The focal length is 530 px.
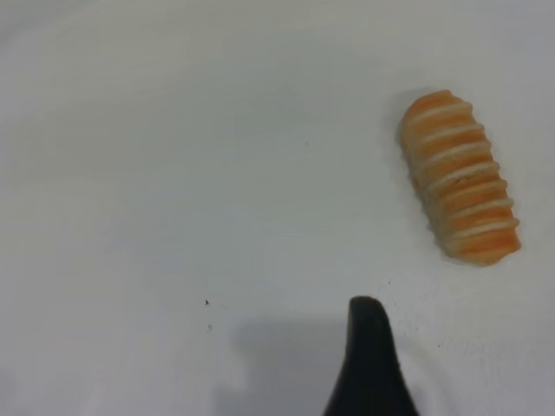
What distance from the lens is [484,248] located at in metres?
0.411

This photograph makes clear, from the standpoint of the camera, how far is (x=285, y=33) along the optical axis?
0.511 m

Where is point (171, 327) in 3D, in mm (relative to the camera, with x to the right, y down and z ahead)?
(-94, 95, 449)

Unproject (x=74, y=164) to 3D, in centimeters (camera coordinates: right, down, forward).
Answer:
(-19.2, -4.6, 49.1)

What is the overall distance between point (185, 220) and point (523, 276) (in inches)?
11.41

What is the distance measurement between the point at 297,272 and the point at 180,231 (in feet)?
0.357

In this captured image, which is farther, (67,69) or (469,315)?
(67,69)

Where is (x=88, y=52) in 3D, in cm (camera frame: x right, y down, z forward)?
(-18.9, -15.7, 51.9)

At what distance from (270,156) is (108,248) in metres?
0.164

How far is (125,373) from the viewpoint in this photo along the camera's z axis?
0.442 metres

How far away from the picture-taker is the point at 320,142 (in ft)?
1.581

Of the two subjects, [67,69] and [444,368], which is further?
[67,69]

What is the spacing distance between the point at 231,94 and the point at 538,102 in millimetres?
277

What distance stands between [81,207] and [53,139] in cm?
7.3

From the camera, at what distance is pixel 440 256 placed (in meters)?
0.449

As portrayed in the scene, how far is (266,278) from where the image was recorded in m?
0.454

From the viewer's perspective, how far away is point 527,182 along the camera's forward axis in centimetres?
46.1

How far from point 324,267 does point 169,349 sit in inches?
5.78

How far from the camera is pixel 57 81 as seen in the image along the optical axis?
513mm

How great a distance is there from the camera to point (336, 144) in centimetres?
48.1
